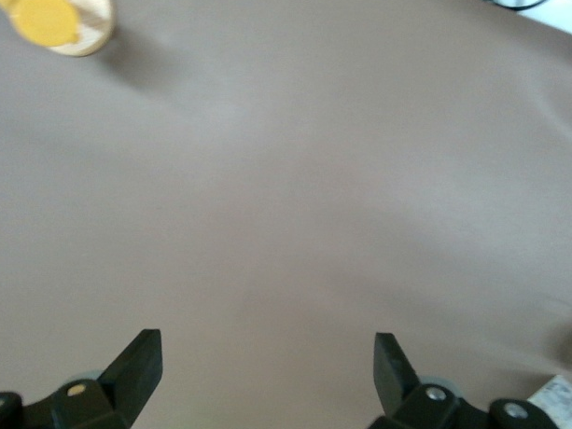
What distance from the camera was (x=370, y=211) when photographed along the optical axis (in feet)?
1.95

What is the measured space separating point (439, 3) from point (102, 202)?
2.042 feet

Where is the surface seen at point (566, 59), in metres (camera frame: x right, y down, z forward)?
(0.432, -0.239, 0.546)

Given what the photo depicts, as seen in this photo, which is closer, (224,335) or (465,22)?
(465,22)

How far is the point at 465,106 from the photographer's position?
562mm

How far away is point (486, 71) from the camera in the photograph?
553 millimetres

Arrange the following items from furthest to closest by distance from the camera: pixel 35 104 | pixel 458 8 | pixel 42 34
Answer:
pixel 35 104, pixel 458 8, pixel 42 34

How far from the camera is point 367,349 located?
2.072 ft

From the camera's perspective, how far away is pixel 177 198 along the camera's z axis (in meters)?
0.60

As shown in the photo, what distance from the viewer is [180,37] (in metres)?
0.56

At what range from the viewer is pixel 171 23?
0.56m

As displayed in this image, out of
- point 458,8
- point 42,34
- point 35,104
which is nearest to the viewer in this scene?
point 42,34

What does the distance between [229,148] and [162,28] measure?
209mm

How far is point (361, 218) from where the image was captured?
596 millimetres

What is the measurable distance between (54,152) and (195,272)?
304 mm

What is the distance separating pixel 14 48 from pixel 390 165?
24.48 inches

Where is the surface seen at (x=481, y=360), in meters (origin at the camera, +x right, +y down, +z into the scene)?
(0.346, 0.258, 0.627)

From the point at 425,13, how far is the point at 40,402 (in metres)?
0.63

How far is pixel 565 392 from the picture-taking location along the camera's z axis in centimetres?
62.5

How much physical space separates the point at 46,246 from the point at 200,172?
0.985 ft

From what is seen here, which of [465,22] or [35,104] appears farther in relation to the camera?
[35,104]

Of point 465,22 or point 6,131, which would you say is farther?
point 6,131

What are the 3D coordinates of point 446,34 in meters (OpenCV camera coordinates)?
(0.246, -0.277, 0.547)
